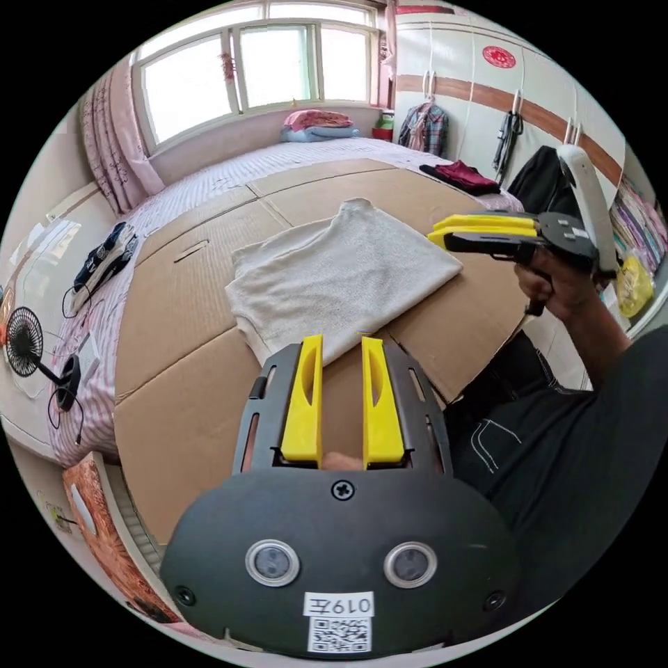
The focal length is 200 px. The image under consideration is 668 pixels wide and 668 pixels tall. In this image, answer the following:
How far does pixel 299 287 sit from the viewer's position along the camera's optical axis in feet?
1.160

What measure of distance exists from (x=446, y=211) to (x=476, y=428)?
701 millimetres

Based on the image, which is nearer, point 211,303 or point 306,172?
point 211,303

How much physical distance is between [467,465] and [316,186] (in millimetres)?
993

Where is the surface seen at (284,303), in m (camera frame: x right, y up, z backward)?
(-0.093, 0.065, -0.342)

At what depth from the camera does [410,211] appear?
546 mm

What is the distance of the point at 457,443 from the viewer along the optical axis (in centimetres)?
30.0

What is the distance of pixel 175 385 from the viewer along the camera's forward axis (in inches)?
11.39

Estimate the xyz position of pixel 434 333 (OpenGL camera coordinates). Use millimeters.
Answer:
(178, 10, -329)

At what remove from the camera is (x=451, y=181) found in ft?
2.449

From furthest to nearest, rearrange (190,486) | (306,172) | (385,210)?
(306,172) > (385,210) > (190,486)

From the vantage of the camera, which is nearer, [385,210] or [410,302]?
[410,302]

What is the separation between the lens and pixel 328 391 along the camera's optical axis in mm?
286

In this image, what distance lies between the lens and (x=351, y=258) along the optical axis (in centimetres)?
38.8

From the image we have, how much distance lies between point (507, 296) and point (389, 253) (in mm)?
319

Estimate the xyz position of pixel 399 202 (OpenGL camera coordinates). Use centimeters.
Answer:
(22.4, 48.9, -58.1)

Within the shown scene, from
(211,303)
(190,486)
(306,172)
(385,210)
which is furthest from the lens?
(306,172)

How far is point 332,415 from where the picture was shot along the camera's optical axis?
0.270 meters

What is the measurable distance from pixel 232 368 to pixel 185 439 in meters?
0.153

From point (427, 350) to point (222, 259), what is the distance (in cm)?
54.2

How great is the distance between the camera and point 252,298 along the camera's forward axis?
1.093 feet

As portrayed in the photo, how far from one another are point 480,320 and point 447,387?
0.572ft
